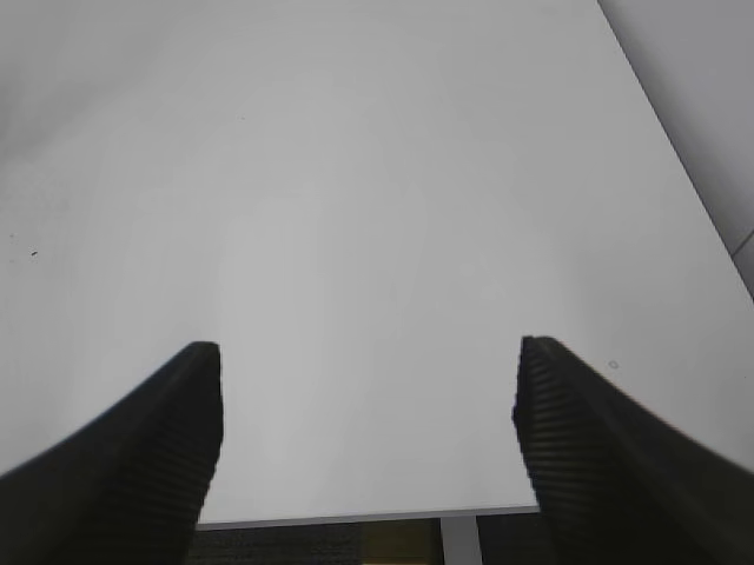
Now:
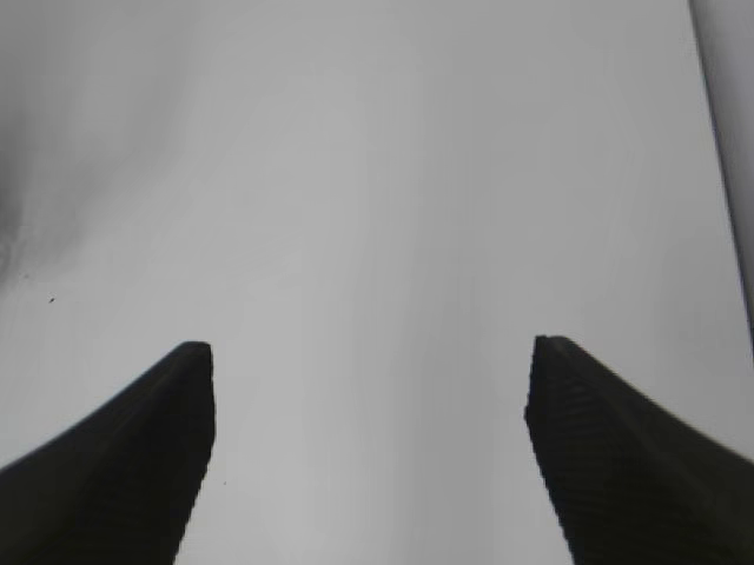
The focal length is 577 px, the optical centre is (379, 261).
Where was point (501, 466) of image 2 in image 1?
[497, 368]
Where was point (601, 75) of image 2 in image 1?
[527, 74]
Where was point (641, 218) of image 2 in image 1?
[586, 162]
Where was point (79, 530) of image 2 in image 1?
on the gripper
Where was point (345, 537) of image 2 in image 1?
[337, 452]
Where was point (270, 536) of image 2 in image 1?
[252, 459]
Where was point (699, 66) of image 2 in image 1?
[607, 65]
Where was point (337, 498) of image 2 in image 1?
[325, 413]
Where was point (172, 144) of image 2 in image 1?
[152, 135]
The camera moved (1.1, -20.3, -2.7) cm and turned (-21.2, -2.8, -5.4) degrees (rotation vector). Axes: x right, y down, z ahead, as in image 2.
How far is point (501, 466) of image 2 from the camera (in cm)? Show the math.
In image 1: (497, 368)
Lens distortion: small
Without the rotation = (497, 368) rotated by (21.2, 2.8, 5.4) degrees = (526, 165)
Disparity in y = 165 - 466 = -301 px
Pixels from centre = 165 - 261 = -96 px
Depth = (focal length * move down - pixels from centre * move ahead) / disparity = (577 * (-20.3) - (-96) * (-2.7)) / (-301) = (-11713.1 - 259.2) / (-301) = -11972.3 / (-301) = 39.8 cm
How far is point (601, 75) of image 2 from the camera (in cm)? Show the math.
In image 1: (527, 74)
Lens distortion: small
Without the rotation = (527, 74) rotated by (21.2, 2.8, 5.4) degrees = (627, -193)
Disparity in y = -193 - 75 = -268 px
Pixels from centre = -193 - 261 = -454 px
Depth = (focal length * move down - pixels from centre * move ahead) / disparity = (577 * (-20.3) - (-454) * (-2.7)) / (-268) = (-11713.1 - 1225.8) / (-268) = -12938.9 / (-268) = 48.3 cm
